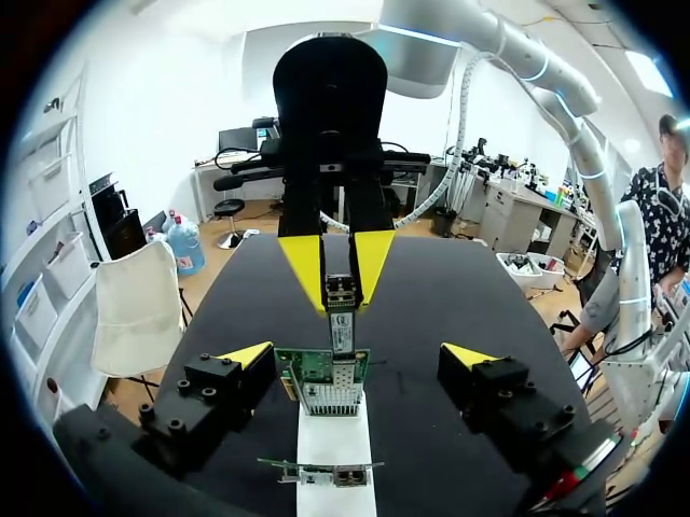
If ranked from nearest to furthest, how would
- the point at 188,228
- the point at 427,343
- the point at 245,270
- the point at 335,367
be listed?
the point at 335,367, the point at 427,343, the point at 245,270, the point at 188,228

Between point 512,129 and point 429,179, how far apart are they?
155.5 cm

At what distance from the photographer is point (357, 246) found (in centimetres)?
11.0

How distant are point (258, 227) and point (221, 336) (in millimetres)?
2167

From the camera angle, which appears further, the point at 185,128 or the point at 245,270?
the point at 185,128

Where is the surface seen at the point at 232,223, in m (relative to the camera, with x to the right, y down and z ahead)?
(-1.206, -0.393, 1.966)

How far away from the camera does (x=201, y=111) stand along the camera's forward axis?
5.740 feet

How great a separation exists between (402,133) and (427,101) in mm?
556

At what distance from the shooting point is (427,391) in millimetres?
257

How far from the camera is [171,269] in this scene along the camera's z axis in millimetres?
748

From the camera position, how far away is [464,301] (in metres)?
0.41

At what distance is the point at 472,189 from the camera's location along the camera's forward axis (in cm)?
202.7

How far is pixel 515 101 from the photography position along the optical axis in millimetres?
1922

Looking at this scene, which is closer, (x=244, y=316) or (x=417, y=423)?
(x=417, y=423)

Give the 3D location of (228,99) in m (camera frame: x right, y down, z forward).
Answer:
(-1.669, -2.149, 2.032)

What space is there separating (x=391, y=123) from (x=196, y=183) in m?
2.44

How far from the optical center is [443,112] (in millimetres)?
2241

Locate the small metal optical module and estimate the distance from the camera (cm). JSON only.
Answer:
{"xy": [343, 296], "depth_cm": 10.8}
